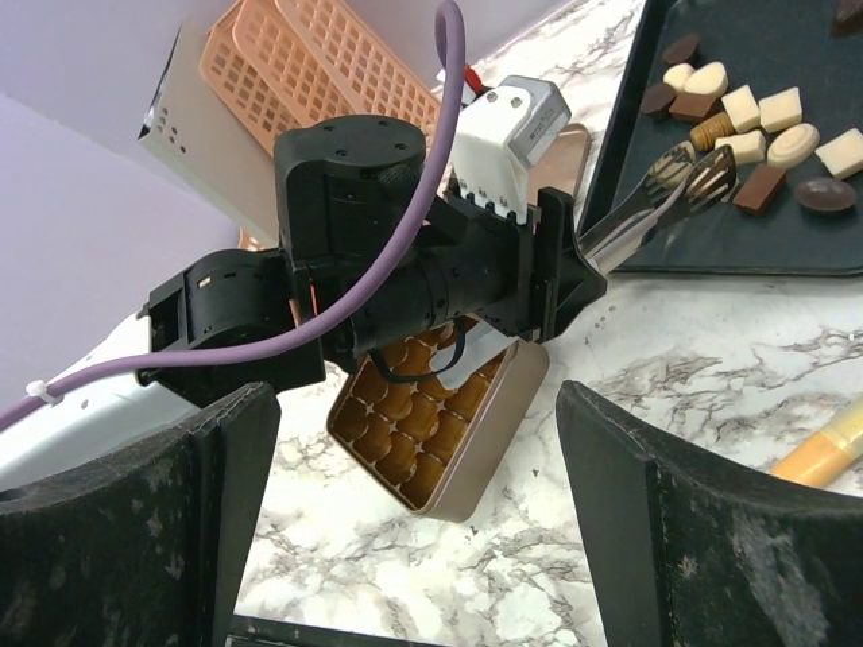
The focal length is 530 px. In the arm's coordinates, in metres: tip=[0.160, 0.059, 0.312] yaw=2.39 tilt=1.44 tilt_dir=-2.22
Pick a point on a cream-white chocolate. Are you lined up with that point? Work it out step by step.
Cream-white chocolate: pixel (780, 108)
Where the gripper would land, going straight down: (720, 532)
Gap right in the picture ≈ 0.133 m
Gap up in the picture ≈ 0.297 m
Picture right, in the arm's axes = (cos(yaw), sin(yaw)) = (cos(2.39), sin(2.39)) = (-0.731, 0.683)
Picture up, in the arm's axes = (-sin(yaw), cos(yaw)) = (-0.683, -0.731)
Move = gap right × picture right + gap up × picture up = 0.133 × (-0.731, 0.683) + 0.297 × (-0.683, -0.731) = (-0.300, -0.126) m
New position = tip + move = (0.160, 0.059) + (-0.300, -0.126) = (-0.140, -0.067) m
Length of the move = √((-0.300)² + (-0.126)²) = 0.325 m
Lined up (within 0.02 m)? 0.325 ≥ 0.02, so no
